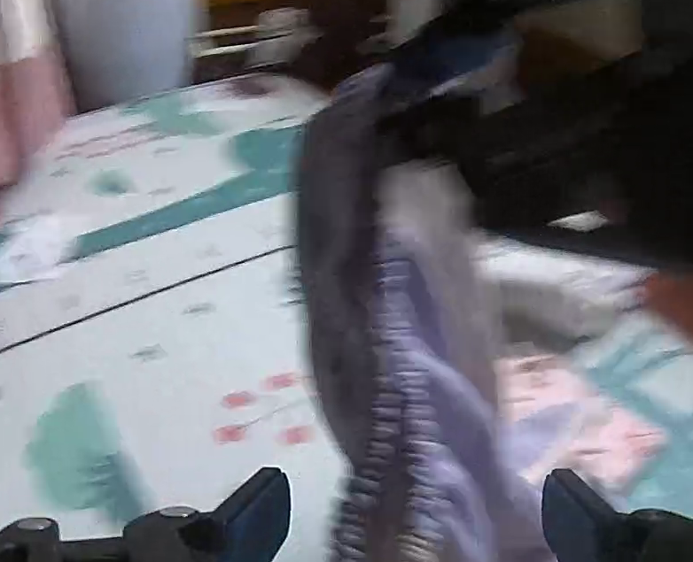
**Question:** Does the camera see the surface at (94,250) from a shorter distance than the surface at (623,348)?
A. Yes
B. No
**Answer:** B

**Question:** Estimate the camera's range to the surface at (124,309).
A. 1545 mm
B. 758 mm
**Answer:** B

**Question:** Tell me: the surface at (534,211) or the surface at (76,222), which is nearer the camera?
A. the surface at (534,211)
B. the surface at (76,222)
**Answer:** A

